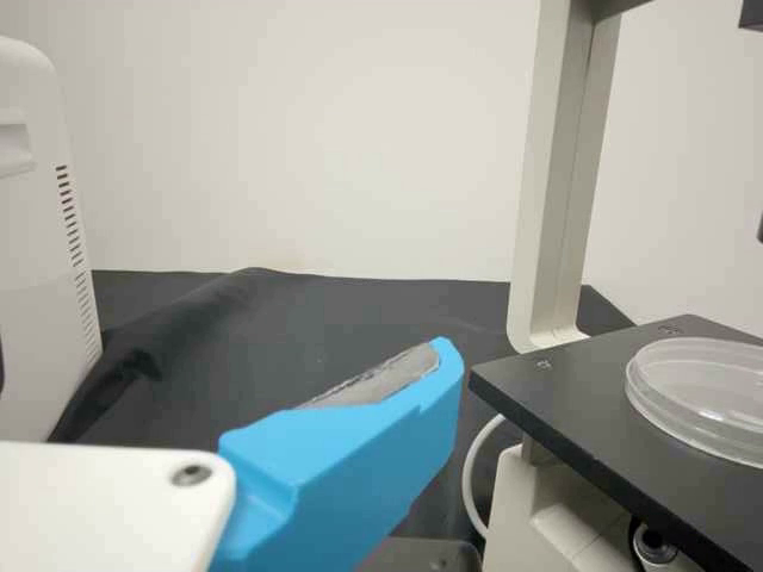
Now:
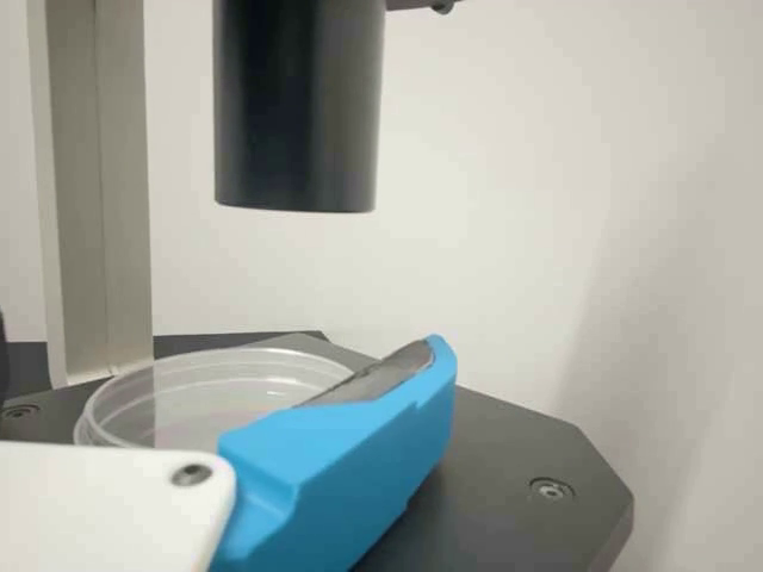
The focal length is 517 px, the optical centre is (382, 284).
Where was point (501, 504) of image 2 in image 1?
out of view
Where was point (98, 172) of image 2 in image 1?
[561, 252]
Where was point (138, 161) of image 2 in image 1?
[581, 243]
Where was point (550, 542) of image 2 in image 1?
out of view
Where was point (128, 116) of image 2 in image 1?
[582, 214]
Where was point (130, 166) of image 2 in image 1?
[577, 247]
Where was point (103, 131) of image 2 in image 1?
[568, 225]
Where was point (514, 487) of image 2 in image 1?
out of view
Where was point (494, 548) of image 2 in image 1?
out of view
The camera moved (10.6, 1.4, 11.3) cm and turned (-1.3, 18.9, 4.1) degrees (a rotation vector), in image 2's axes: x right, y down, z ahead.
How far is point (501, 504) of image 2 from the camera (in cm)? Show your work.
In image 1: out of view, so can't triangulate
Depth: about 14.3 cm
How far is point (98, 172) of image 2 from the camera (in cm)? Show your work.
In image 1: (561, 252)
Lens distortion: small
With the camera's turn undone = (561, 252) rotated by (1.3, -18.9, -4.1) degrees = (381, 236)
Parallax in x = 381 - 98 = 283 px
Pixels from centre = 381 - 382 = -1 px
Depth = (focal length * move right - pixels from centre * move ahead) / parallax = (517 * 10.6 - (-1) * 11.3) / 283 = (5480.2 - (-11.3)) / 283 = 5491.5 / 283 = 19.4 cm
